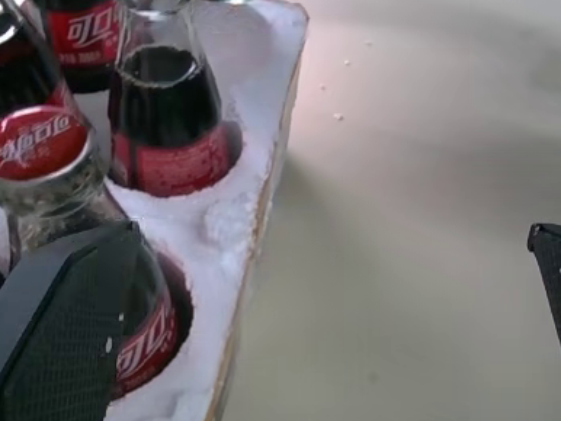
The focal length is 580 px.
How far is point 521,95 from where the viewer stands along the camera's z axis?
1.418 ft

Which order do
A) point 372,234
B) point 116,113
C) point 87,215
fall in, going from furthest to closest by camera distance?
point 372,234 > point 116,113 > point 87,215

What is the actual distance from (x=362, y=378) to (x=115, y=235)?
8.74 inches

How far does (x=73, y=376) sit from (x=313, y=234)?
26.9 centimetres

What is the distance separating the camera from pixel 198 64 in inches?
8.76

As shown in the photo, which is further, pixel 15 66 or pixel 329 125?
pixel 329 125

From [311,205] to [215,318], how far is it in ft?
0.52

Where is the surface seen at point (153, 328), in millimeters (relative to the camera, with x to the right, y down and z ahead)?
(-42, 39, 191)

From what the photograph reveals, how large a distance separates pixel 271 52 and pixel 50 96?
0.367ft

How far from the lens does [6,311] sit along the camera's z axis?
69 millimetres

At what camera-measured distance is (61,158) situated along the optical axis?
137 mm

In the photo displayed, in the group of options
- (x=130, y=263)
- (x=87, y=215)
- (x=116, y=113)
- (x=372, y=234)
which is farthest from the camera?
(x=372, y=234)

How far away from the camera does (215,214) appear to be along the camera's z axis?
0.23 metres

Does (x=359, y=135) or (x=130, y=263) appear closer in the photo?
(x=130, y=263)

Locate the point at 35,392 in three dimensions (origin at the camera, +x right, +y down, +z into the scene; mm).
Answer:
(-28, 21, 65)

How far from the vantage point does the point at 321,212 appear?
0.35 metres

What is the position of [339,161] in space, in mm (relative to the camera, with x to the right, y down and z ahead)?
(39, -32, 376)

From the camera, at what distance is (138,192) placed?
0.779 ft

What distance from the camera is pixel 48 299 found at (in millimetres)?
70

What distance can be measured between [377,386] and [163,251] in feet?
0.44

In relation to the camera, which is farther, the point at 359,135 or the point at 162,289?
the point at 359,135

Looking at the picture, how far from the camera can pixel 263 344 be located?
0.969 feet

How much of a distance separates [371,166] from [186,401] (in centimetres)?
22.8
